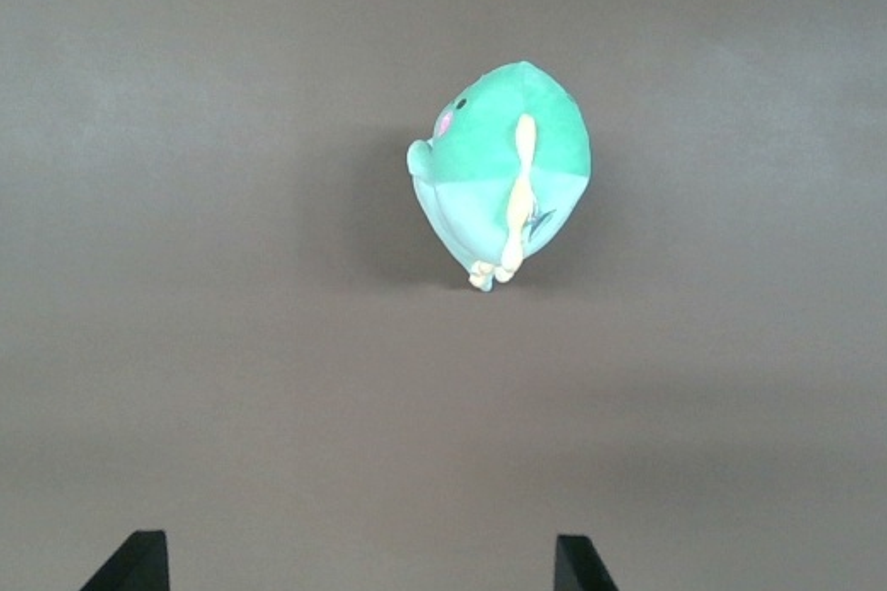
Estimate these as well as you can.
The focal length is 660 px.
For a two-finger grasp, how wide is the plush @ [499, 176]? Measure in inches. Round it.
4 inches.
